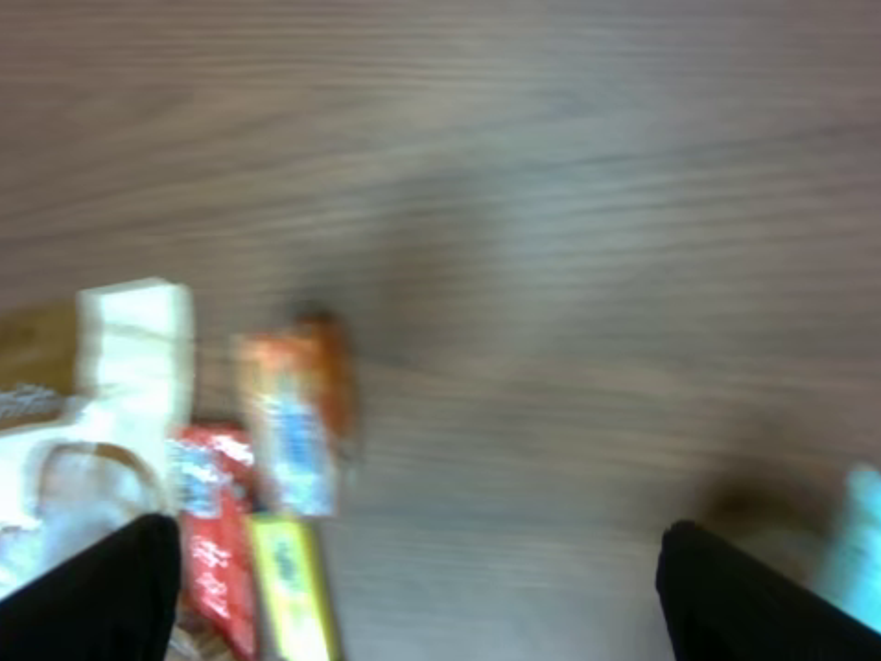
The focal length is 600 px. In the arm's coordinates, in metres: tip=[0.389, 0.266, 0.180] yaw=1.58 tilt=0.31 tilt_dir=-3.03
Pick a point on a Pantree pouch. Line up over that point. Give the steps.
Pantree pouch: pixel (30, 402)
Going straight down, the gripper lands at: (440, 355)
Error right in the picture ≈ -0.186 m
Error up in the picture ≈ -0.020 m
Picture right, in the arm's axes = (cos(yaw), sin(yaw)) = (cos(1.58), sin(1.58)) = (-0.009, 1.000)
Picture up, in the arm's axes = (-sin(yaw), cos(yaw)) = (-1.000, -0.009)
Move = error right × picture right + error up × picture up = -0.186 × (-0.009, 1.000) + (-0.020) × (-1.000, -0.009) = (0.022, -0.186) m
Target = tip + move = (0.389, 0.266) + (0.022, -0.186) = (0.411, 0.080) m
Length of the move = √(0.022² + (-0.186)²) = 0.187 m
Lined up to begin with (within 0.02 m)? 0.187 ≥ 0.02, so no
